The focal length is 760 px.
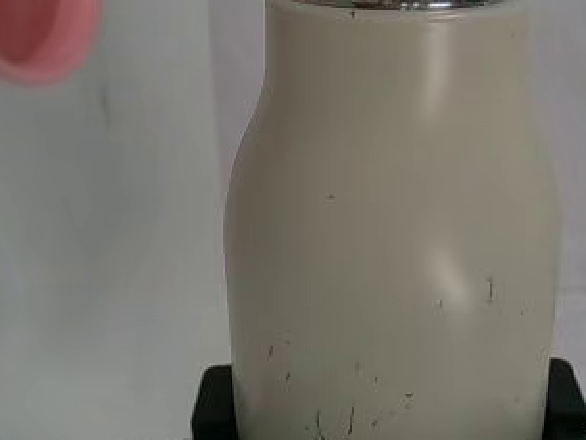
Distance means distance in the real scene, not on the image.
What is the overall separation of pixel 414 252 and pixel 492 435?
0.140ft

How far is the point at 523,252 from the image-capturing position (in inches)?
5.15

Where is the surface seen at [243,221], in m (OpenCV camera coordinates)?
(-0.009, 0.000, 0.138)

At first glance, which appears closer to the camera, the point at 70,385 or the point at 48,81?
the point at 48,81

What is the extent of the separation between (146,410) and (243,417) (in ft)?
0.807

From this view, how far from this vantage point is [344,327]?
13.1 cm

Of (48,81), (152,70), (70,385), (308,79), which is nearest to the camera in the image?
(308,79)

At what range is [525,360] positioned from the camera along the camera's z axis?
0.140 m

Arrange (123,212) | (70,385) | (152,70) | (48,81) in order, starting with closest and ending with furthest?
(48,81) < (70,385) < (123,212) < (152,70)

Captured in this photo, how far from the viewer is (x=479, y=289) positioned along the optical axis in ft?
0.419

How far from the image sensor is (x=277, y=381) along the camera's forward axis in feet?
0.471

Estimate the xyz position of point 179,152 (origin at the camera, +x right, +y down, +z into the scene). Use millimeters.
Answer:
(-66, -40, 451)

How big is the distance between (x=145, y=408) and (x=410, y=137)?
0.300m

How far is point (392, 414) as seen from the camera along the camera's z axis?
0.136 metres

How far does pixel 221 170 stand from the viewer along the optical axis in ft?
1.732

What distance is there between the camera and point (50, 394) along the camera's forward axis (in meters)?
0.307

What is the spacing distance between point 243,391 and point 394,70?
72 mm

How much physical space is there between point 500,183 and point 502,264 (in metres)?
0.014

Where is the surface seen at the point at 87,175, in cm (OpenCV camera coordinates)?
(-9.0, -2.0, 34.4)

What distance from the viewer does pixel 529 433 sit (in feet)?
0.485

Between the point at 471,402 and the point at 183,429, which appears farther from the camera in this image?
the point at 183,429

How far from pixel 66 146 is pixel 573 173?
35.9cm

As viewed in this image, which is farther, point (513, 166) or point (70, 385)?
point (70, 385)
